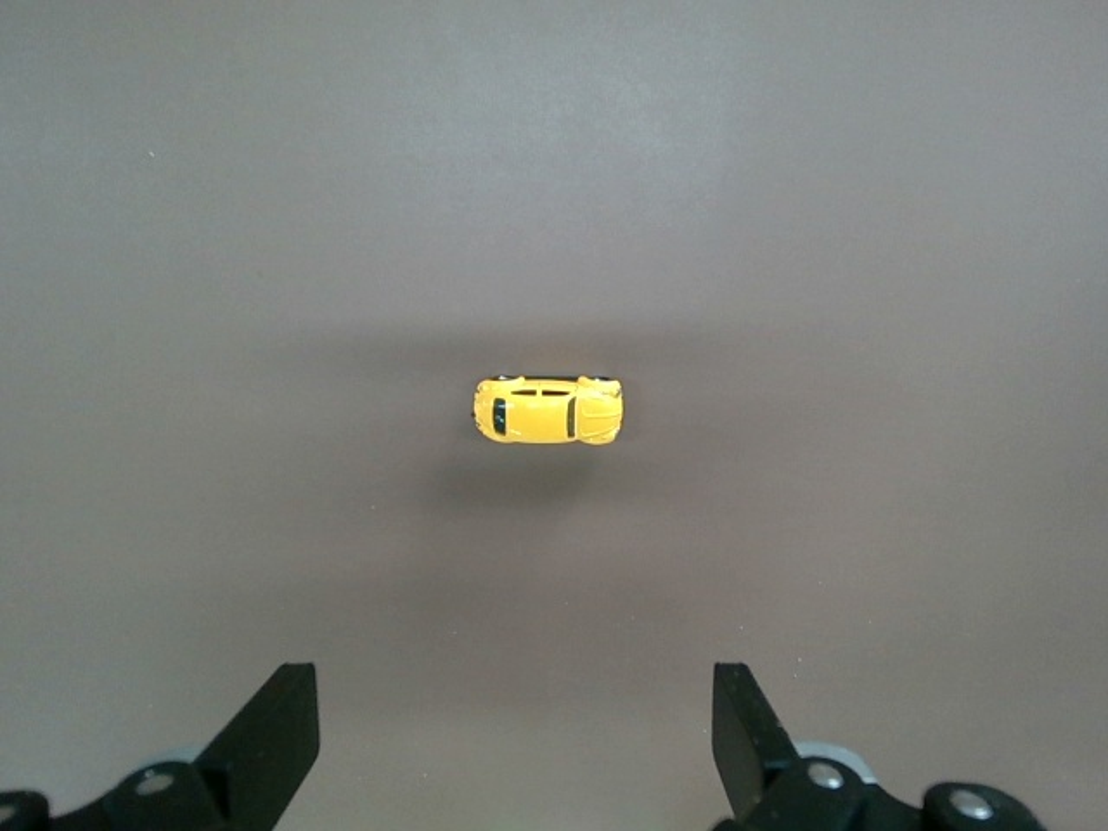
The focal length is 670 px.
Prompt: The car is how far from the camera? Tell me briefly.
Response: Maybe 0.459 metres.

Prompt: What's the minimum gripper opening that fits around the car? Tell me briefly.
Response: 0.047 metres wide.

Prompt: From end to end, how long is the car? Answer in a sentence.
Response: That's around 0.105 metres.

